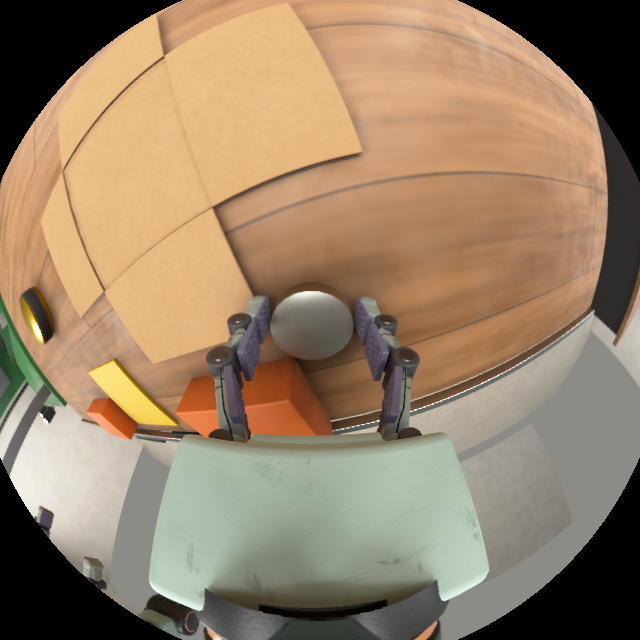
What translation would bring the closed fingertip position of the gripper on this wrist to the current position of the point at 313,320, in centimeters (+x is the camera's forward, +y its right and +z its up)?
(0.3, 0.0, 0.0)

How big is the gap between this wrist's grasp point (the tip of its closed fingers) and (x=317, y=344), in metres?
0.023

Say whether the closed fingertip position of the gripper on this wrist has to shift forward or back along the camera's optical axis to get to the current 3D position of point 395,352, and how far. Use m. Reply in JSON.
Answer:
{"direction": "back", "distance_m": 0.043}

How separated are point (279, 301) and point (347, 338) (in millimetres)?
56

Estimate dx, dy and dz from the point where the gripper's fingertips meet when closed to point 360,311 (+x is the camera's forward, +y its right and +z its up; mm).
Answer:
(-1, 32, 6)

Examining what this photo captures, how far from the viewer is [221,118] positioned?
7.6 centimetres

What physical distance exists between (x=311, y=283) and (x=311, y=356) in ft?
0.186

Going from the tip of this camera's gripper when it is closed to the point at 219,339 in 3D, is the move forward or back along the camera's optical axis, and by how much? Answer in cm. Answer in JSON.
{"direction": "forward", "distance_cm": 2.5}

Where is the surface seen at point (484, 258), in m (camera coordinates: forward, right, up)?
(0.135, 0.141, 0.053)

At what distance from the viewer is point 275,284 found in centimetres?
14.7

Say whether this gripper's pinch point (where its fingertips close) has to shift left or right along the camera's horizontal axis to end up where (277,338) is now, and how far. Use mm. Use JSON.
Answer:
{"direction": "left", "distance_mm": 26}

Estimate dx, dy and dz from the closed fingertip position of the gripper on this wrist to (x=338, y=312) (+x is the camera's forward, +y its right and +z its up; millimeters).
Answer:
(1, 17, 6)

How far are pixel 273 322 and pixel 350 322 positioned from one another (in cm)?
5.4

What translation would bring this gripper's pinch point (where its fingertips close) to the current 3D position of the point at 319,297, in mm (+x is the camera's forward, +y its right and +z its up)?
(-5, 5, 15)

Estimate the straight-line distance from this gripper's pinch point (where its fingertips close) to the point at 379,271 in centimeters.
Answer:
5.9

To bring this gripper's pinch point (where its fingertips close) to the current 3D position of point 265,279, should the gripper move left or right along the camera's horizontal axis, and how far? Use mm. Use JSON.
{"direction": "left", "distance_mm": 34}

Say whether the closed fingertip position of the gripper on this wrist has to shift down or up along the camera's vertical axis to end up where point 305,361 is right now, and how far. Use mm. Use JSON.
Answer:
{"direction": "down", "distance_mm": 37}

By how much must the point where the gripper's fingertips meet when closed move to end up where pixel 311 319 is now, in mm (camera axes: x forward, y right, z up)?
(3, -1, 1)

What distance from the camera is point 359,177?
4.26 inches

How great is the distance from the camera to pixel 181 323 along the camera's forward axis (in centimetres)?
15.5
